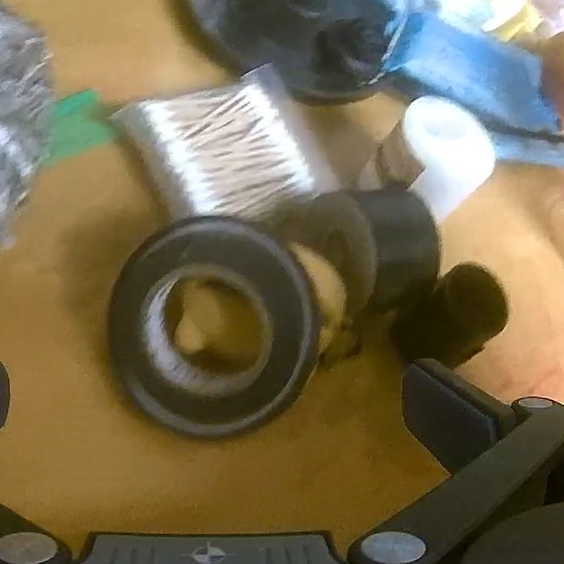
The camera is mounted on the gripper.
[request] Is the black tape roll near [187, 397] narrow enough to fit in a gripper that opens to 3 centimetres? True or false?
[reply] False.
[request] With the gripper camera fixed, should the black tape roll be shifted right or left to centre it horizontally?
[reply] Right.
